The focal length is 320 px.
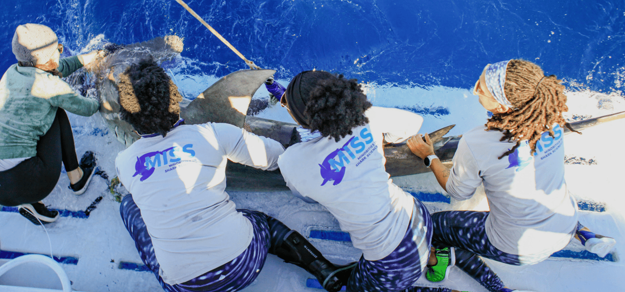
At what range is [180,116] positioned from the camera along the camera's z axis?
2.68 metres

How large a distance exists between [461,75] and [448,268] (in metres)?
2.62

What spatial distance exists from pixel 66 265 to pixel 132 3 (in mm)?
3617

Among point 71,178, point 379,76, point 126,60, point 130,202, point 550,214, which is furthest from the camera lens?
point 379,76

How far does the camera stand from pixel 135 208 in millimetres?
2250

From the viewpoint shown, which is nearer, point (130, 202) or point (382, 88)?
point (130, 202)

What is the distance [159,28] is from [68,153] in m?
2.36

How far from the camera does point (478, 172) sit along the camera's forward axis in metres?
1.80

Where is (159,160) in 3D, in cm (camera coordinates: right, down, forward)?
(-81, 8, 170)

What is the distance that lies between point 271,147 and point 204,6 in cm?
341

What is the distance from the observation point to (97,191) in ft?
9.41

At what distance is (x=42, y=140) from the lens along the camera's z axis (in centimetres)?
250

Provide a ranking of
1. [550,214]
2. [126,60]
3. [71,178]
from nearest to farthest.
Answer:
[550,214]
[71,178]
[126,60]

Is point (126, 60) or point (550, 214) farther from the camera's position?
point (126, 60)

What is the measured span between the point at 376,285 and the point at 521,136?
1179mm

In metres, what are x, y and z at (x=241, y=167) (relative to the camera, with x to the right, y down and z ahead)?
(-0.56, 0.17, 2.54)

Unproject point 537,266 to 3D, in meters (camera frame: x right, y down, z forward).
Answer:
(1.69, 0.90, 2.40)

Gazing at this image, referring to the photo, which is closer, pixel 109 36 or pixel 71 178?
pixel 71 178

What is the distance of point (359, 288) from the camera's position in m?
2.08

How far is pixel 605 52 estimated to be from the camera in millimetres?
3882

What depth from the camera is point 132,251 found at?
8.54 feet

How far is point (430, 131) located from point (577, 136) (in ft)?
4.18

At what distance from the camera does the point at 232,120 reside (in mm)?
2518
